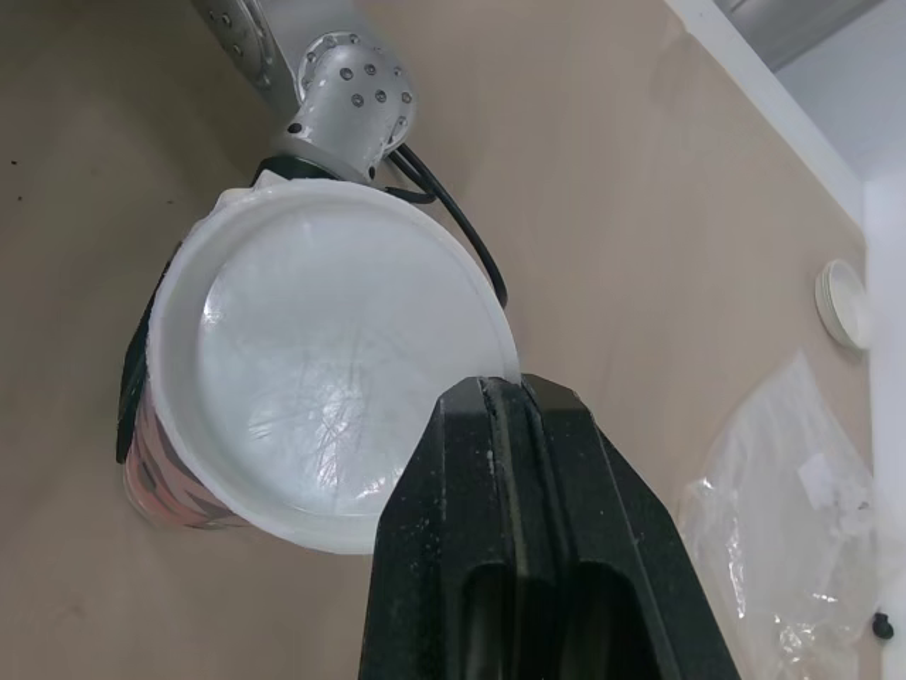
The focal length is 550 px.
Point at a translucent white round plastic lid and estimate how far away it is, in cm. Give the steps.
Location: (322, 310)
Opposite edges: (202, 482), (429, 219)
Apparent span = sqrt((429 - 202)^2 + (482 - 219)^2) = 347 px
Physical span: about 6.3 cm
Depth = focal length * physical span / apparent span = 550 * 6.3 / 347 = 10.0 cm
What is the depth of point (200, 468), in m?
0.098
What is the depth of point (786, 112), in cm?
73.6
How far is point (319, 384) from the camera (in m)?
0.108
